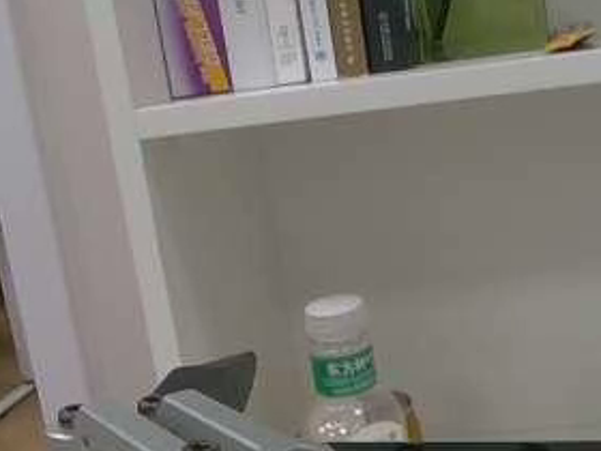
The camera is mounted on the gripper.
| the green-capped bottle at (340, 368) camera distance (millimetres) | 546 |
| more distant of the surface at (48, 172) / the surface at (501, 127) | surface at (48, 172) |
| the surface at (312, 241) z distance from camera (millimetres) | 764 |
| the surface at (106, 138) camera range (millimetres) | 798 |
